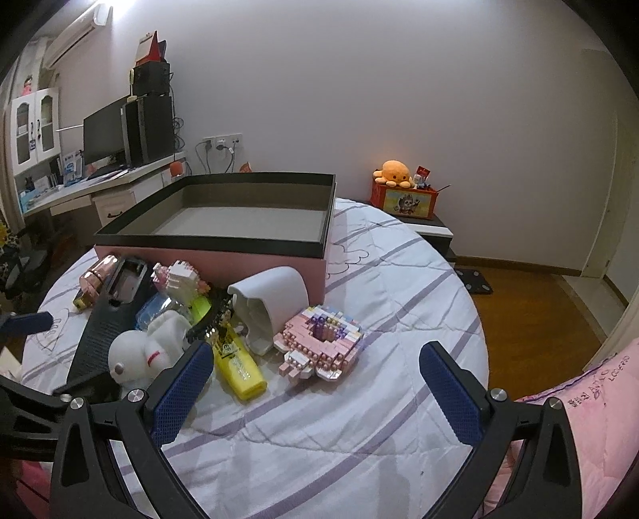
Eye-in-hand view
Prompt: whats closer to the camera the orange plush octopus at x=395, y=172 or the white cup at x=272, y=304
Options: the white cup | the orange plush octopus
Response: the white cup

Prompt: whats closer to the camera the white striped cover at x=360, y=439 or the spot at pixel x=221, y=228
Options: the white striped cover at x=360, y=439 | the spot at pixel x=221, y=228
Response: the white striped cover at x=360, y=439

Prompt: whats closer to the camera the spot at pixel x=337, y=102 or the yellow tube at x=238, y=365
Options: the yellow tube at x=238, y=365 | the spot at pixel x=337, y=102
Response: the yellow tube at x=238, y=365

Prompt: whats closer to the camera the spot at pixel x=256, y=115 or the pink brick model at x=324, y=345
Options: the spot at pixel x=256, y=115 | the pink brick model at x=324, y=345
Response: the pink brick model at x=324, y=345

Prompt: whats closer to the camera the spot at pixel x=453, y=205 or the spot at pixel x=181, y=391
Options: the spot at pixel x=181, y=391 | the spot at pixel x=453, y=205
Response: the spot at pixel x=181, y=391

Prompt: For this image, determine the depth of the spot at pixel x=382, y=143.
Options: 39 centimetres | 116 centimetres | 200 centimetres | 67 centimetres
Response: 116 centimetres

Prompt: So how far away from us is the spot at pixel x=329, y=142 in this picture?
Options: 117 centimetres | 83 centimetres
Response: 117 centimetres

